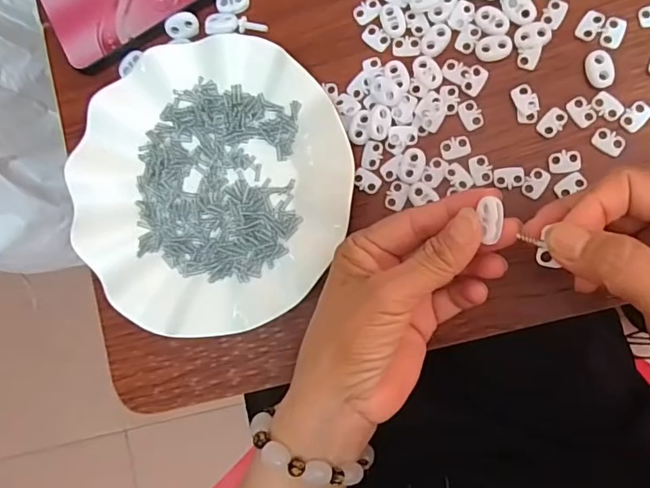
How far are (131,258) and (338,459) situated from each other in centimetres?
19.2

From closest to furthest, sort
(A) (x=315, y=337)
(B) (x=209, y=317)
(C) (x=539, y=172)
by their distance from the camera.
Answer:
1. (A) (x=315, y=337)
2. (C) (x=539, y=172)
3. (B) (x=209, y=317)

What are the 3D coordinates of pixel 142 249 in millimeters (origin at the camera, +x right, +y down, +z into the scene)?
(-119, 3, 350)

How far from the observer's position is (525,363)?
39.2 cm

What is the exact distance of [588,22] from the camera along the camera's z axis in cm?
28.7

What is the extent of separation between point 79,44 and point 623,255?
36.8 centimetres

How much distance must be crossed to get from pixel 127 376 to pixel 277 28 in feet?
0.849

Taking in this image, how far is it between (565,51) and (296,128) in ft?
0.580

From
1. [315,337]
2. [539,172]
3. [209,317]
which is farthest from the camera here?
[209,317]

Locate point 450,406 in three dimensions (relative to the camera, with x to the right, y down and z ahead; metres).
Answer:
(0.101, 0.129, 0.394)

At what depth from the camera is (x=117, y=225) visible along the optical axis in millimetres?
351

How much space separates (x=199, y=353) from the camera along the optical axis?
351mm

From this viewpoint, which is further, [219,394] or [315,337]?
[219,394]

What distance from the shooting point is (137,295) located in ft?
1.120

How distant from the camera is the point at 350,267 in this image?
0.255 meters

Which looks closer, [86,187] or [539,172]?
[539,172]

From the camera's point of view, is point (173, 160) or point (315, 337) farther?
point (173, 160)

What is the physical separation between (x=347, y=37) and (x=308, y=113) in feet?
0.200

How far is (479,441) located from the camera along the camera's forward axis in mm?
385

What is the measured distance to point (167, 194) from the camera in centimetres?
35.1

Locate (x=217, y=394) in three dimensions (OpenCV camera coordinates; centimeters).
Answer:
(-7.0, 10.0, 34.9)

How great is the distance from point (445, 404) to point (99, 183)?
0.986 feet

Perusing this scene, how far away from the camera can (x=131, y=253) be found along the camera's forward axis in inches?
13.69
